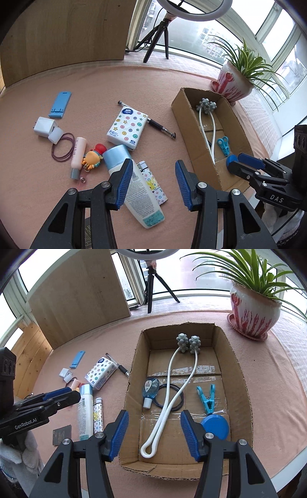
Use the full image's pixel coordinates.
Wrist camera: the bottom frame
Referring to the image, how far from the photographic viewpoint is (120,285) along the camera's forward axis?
0.33 m

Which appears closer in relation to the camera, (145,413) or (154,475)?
(154,475)

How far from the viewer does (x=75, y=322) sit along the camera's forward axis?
16.63 inches

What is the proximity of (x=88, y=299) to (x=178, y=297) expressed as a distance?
0.41 m

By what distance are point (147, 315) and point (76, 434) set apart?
1.469ft

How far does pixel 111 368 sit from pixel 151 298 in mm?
317

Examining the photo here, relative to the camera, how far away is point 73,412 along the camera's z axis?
0.25 m

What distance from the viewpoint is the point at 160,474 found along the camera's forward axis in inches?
4.34

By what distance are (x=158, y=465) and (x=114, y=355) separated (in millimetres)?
292

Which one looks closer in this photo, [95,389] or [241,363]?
[241,363]

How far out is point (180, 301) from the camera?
1.396 ft

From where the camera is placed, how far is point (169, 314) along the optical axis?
36.7 cm

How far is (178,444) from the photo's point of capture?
166 millimetres

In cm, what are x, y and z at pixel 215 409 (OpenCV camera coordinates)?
(10.6, 4.9, 18.1)

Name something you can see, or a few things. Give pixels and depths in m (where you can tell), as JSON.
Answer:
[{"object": "small blue bottle", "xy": [150, 388], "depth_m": 0.210}, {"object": "teal clip", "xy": [208, 400], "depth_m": 0.179}, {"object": "white massager", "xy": [171, 400], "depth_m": 0.209}, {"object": "tripod", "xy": [152, 287], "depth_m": 0.338}, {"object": "potted plant", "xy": [255, 312]}, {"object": "blue round disc", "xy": [216, 428], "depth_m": 0.150}]

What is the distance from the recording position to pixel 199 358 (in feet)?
0.79

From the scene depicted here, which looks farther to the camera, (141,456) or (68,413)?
(68,413)

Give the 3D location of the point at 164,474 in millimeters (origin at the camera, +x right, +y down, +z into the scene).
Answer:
(12, 112, 110)
